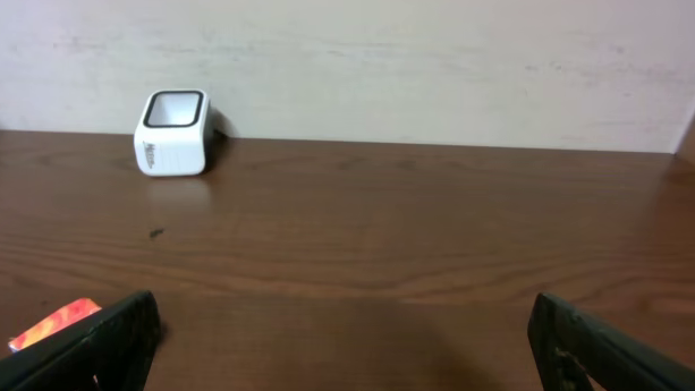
Estimate how far from the lens point (629, 134) is.
1: 336 mm 2: 601 mm

2

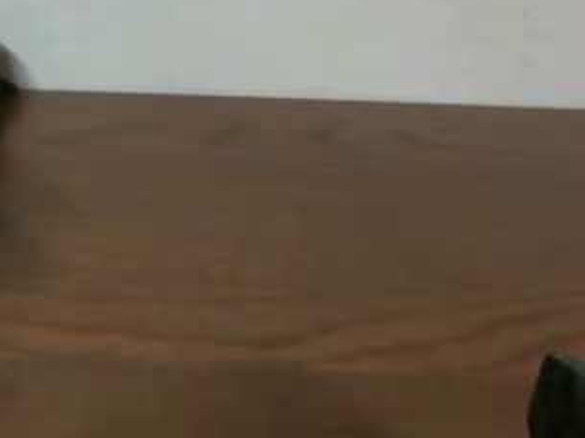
Estimate how far from the lens point (493, 70) is.
1: 617 mm 2: 1905 mm 3: 898 mm 4: 1308 mm

1

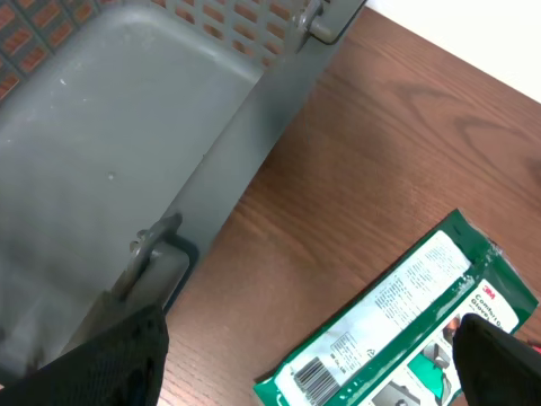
Estimate how far from the lens point (537, 68) is.
1: 210 mm 2: 438 mm 3: 912 mm

2

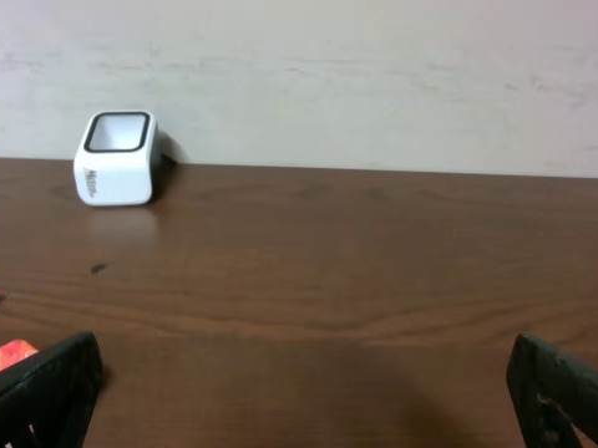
Estimate how far from the lens point (31, 364) is.
1: 148 mm 2: 78 mm

2

